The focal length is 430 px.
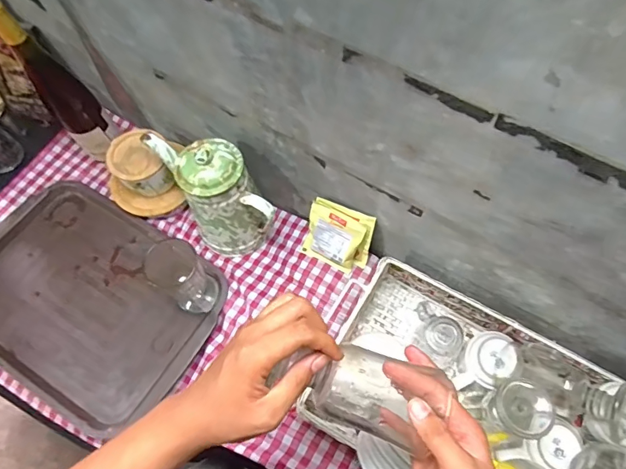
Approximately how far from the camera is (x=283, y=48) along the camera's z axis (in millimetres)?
433

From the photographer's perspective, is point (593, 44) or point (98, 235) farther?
point (98, 235)

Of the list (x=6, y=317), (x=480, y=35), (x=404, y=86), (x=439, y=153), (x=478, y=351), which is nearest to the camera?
(x=480, y=35)

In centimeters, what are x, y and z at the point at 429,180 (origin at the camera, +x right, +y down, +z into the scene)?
(12.9, -6.0, 47.0)

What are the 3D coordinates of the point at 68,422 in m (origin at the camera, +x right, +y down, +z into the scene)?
(-0.361, 0.278, 0.664)

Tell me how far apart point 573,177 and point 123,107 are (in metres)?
0.77

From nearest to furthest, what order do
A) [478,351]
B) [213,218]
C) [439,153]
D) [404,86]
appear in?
[404,86] < [439,153] < [478,351] < [213,218]

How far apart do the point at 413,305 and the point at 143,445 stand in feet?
1.49

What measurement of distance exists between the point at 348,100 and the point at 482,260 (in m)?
0.28

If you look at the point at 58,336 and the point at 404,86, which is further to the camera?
the point at 58,336

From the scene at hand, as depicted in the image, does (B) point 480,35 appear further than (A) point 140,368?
No

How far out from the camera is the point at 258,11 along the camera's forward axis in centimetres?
41.1

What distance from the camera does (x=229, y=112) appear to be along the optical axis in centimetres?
61.1

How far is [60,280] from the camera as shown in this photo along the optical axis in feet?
2.49

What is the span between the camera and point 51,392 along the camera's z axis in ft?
2.22

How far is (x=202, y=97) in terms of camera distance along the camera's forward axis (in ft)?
2.04

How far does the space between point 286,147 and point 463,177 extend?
266 millimetres

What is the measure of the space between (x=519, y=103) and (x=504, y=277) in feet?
0.96

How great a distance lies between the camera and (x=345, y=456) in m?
0.59

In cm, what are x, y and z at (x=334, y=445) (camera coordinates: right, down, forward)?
(3.0, 29.1, 59.3)

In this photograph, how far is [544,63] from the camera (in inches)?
11.39

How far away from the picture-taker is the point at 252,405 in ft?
1.04

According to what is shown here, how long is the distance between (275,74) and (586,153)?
0.32 m
